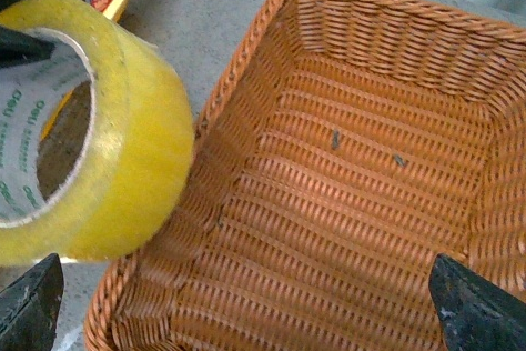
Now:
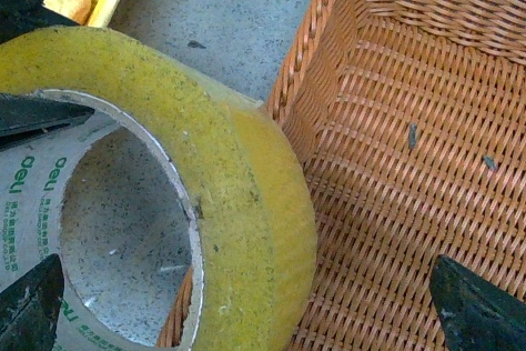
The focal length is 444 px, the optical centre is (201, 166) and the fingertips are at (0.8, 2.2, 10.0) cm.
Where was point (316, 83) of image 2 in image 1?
[254, 95]
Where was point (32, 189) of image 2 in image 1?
[19, 118]
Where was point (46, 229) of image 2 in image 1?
[26, 151]
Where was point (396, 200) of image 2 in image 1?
[320, 189]
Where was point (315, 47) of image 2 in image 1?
[247, 63]
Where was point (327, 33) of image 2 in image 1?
[261, 57]
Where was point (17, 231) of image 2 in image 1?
[5, 143]
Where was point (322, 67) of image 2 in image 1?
[258, 82]
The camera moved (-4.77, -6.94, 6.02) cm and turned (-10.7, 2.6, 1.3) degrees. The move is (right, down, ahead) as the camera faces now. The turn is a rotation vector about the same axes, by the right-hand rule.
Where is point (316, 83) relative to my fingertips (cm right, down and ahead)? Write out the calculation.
Same point in image 1: (254, 95)
Lens distortion: small
Without the rotation = (254, 95) rotated by (10.7, -2.6, -1.3) degrees = (233, 6)
Shift in x = 233 - 316 = -83 px
Pixels from centre = 233 - 201 = 32 px
Depth = (focal length * move right - pixels from centre * move ahead) / shift = (444 * (-4.77) - 32 * 6.02) / (-83) = (-2117.88 - 192.64) / (-83) = -2310.52 / (-83) = 27.8 cm
Right of the camera = (x - centre x) * depth / focal length = (316 - 201) * 27.8 / 444 = 7.2 cm
Down from the camera = (y - centre y) * depth / focal length = (83 - 166) * 27.8 / 444 = -5.2 cm
From the fingertips = (right, down, depth) - fingertips = (7.2, -5.2, 27.8) - (0.8, 2.2, 10.0) = (6.4, -7.4, 17.8) cm
Is that point where the fingertips would close? no
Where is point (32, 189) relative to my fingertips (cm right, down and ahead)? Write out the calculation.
Same point in image 1: (19, 118)
Lens distortion: small
Without the rotation = (19, 118) rotated by (10.7, -2.6, -1.3) degrees = (-15, 34)
Shift in y = 34 - 189 = -155 px
Pixels from centre = 34 - 166 = -132 px
Depth = (focal length * move down - pixels from centre * move ahead) / shift = (444 * (-6.94) - (-132) * 6.02) / (-155) = (-3081.36 - (-794.64)) / (-155) = -2286.72 / (-155) = 14.8 cm
Right of the camera = (x - centre x) * depth / focal length = (32 - 201) * 14.8 / 444 = -5.6 cm
Down from the camera = (y - centre y) * depth / focal length = (189 - 166) * 14.8 / 444 = 0.8 cm
From the fingertips = (right, down, depth) - fingertips = (-5.6, 0.8, 14.8) - (0.8, 2.2, 10.0) = (-6.4, -1.4, 4.8) cm
Is that point where the fingertips would close? no
